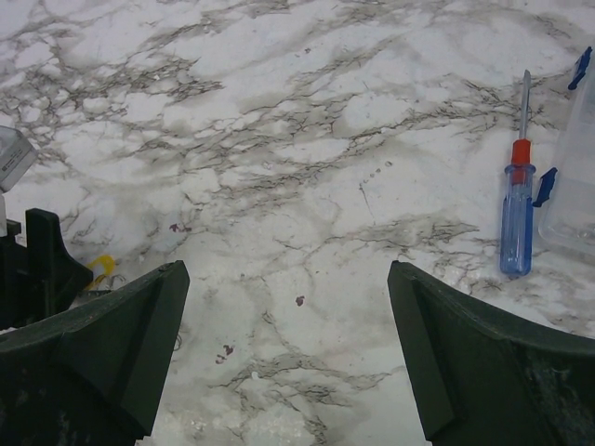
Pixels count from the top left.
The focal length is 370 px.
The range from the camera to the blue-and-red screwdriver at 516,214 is 303 millimetres.
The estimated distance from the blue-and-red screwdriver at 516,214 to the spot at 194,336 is 304 millimetres.
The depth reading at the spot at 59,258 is 306 millimetres.
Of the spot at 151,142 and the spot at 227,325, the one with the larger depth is the spot at 151,142.
